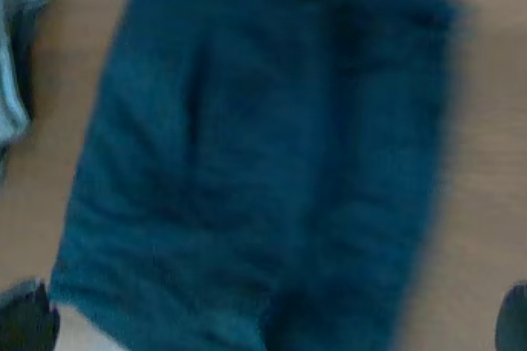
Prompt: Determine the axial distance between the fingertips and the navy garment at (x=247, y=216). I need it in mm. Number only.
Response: 212

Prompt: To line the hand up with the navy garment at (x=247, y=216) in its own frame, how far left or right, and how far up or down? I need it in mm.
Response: 21 to the left, 128 down

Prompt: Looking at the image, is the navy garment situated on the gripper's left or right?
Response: left

